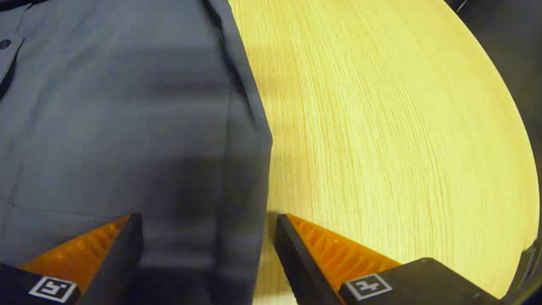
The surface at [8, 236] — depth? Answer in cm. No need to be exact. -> 11 centimeters
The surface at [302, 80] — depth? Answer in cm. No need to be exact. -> 20 centimeters
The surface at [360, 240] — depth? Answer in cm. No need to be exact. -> 16 centimeters
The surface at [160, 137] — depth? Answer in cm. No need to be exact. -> 16 centimeters
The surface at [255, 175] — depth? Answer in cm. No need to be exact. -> 16 centimeters
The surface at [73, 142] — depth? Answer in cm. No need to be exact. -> 15 centimeters
